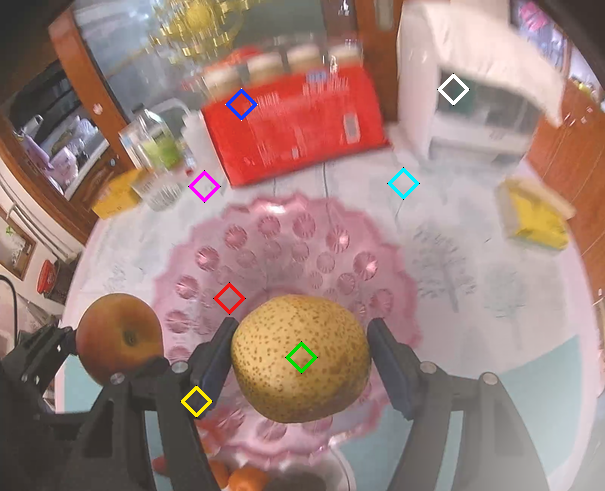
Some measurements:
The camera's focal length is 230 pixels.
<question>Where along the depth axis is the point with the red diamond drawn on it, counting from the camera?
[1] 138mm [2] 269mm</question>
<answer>2</answer>
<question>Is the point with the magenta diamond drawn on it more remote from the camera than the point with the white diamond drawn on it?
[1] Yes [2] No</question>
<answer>1</answer>
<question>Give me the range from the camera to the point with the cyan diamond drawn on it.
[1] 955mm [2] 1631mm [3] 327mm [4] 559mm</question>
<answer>3</answer>
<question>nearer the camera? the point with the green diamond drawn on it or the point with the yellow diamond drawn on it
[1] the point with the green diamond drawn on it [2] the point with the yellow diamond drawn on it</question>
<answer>2</answer>
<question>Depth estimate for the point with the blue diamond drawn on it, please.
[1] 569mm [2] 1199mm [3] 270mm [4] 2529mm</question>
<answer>3</answer>
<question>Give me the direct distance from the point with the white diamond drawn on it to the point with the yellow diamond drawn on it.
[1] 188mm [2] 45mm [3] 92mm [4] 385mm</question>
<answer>4</answer>
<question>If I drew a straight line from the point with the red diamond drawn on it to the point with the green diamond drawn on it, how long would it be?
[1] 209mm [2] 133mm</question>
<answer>1</answer>
